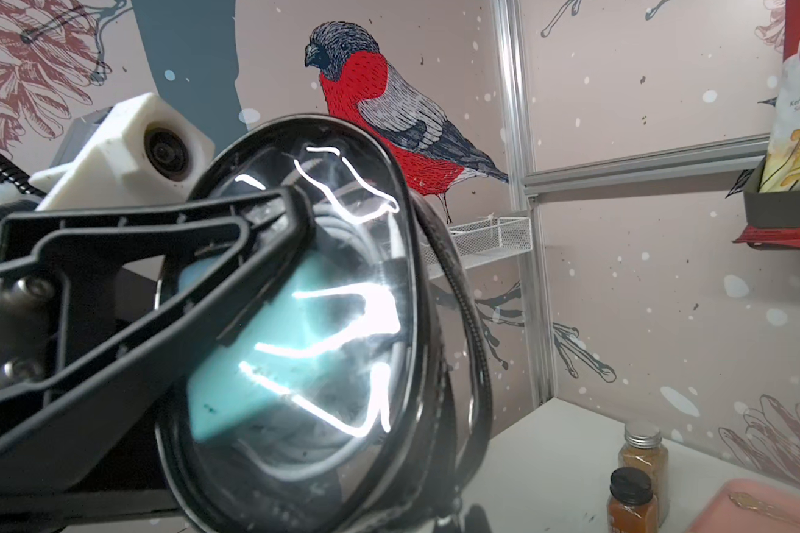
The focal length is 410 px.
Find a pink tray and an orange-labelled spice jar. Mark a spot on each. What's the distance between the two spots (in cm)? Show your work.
Pink tray: at (726, 522), depth: about 50.0 cm
Orange-labelled spice jar: at (632, 515), depth: about 43.3 cm
Difference in the image plane: about 14.9 cm
Depth difference = 50.0 - 43.3 = 6.7 cm
Distance = sqrt(difference in the image plane^2 + depth difference^2) = sqrt(14.9^2 + 6.7^2) = 16.3 cm
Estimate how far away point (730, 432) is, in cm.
63.2
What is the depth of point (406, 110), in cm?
65.3
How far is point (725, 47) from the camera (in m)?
0.530
